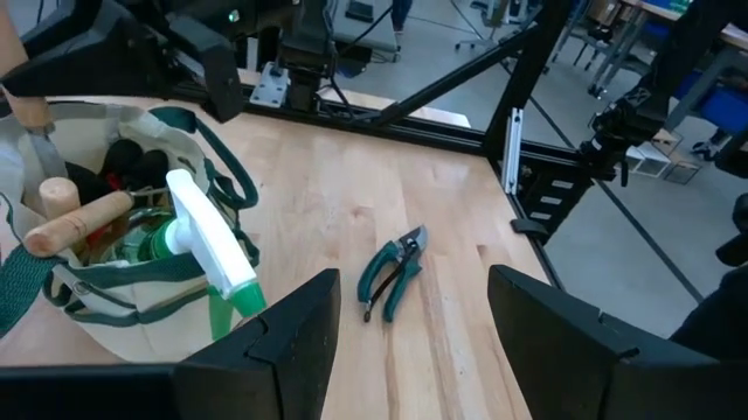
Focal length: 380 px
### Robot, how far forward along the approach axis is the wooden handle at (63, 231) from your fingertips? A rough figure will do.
Still 9cm.

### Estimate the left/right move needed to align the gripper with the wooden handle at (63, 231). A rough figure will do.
Roughly 18cm left for the wooden handle at (63, 231).

